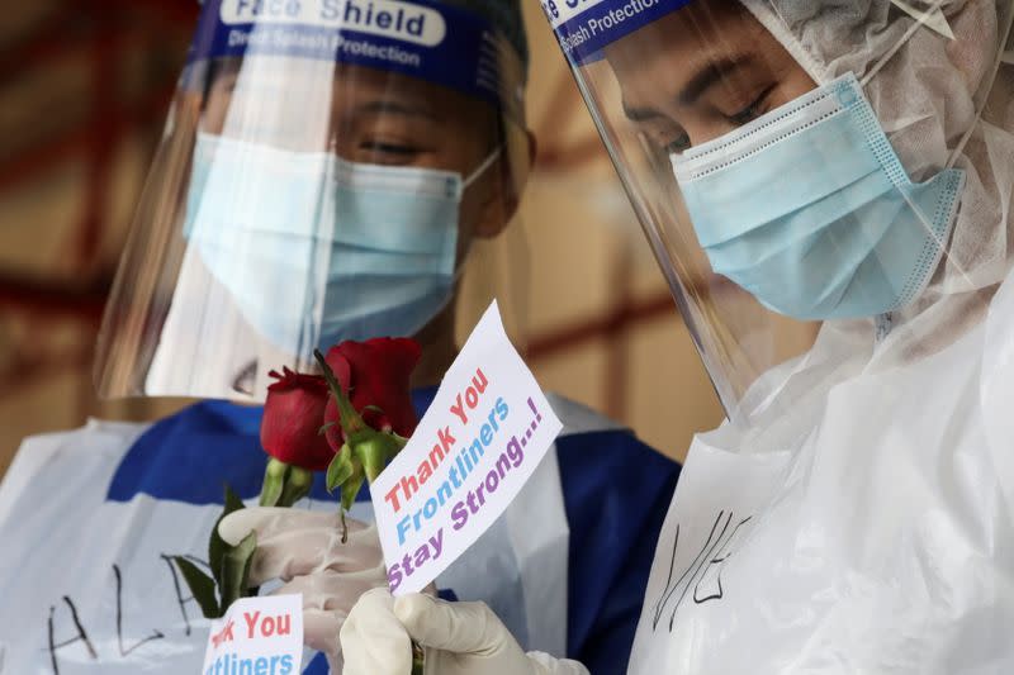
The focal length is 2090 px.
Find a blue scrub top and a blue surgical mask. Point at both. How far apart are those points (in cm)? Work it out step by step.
Blue scrub top: at (590, 494), depth ≈ 116.0 cm
Blue surgical mask: at (323, 241), depth ≈ 112.7 cm
Difference in the image plane ≈ 20.1 cm
Depth difference = 116.0 − 112.7 = 3.3 cm
Total distance = √(difference in the image plane² + depth difference²) = √(20.1² + 3.3²) = 20.4 cm
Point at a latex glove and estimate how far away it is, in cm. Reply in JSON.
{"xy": [312, 566], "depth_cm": 93.1}
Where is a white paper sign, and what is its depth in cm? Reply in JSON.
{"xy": [462, 459], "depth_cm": 84.4}
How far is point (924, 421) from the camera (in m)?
0.845
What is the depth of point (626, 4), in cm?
93.3
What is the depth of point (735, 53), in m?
0.916
